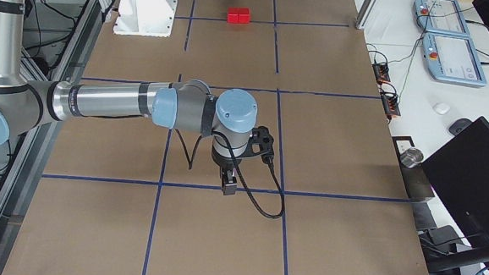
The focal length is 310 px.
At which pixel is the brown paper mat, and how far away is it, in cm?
(147, 217), 96.5 cm
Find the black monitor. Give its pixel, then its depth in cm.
(459, 172), 85.7 cm
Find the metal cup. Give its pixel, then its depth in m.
(410, 158), 1.085 m
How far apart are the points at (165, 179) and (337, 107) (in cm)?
69.7
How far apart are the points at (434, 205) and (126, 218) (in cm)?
103.3
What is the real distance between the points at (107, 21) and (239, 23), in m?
0.612
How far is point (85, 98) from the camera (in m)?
0.713
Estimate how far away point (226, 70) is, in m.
1.300
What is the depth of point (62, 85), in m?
0.730
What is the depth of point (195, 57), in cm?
134.0
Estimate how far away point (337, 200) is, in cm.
99.3
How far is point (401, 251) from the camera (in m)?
0.910
